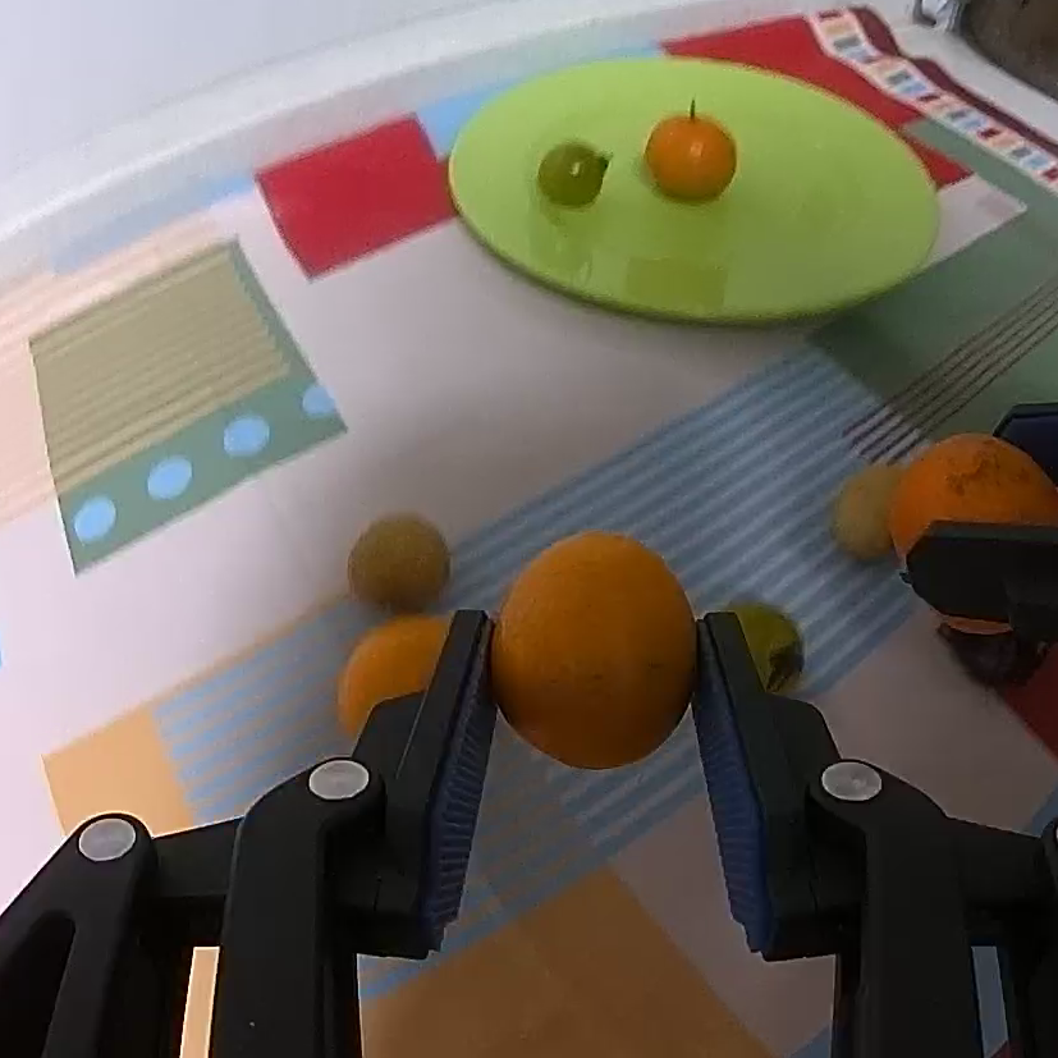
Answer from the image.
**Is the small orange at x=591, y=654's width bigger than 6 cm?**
no

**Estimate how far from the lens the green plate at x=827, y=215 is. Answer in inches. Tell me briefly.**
Seen from the camera, the green plate at x=827, y=215 lies at a depth of 12.8 in.

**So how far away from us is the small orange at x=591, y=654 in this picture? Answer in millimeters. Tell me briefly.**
Along the camera's viewing axis, the small orange at x=591, y=654 is 102 mm out.

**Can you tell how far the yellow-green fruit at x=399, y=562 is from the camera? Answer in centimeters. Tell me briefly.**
The range from the camera to the yellow-green fruit at x=399, y=562 is 19.5 cm.

